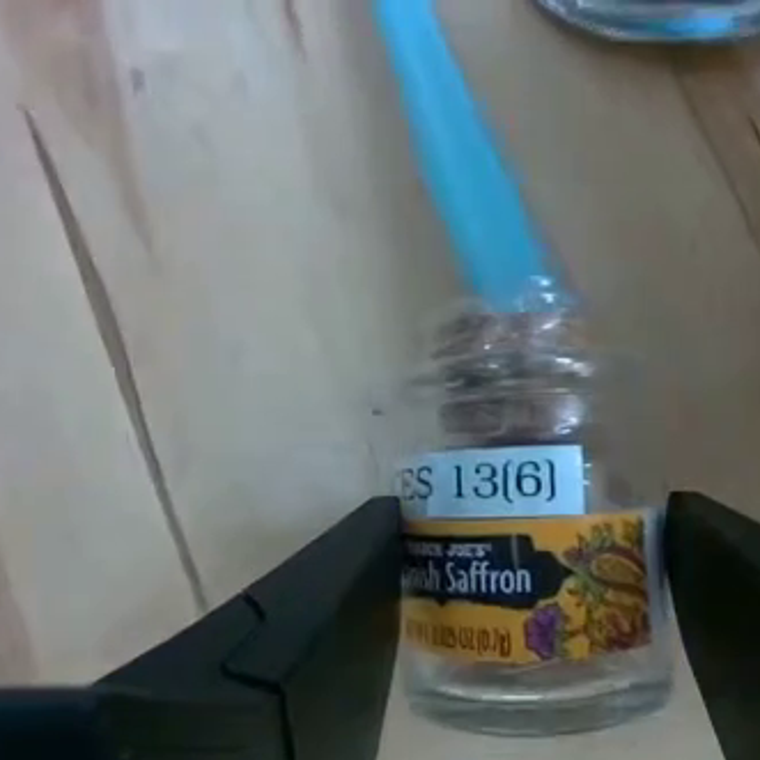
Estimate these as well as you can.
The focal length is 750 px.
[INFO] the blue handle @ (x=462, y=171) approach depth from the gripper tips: 4.7 centimeters
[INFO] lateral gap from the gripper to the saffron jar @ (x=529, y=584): left 0.4 centimeters
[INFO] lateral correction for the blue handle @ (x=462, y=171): left
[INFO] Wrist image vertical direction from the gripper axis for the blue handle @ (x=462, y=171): up
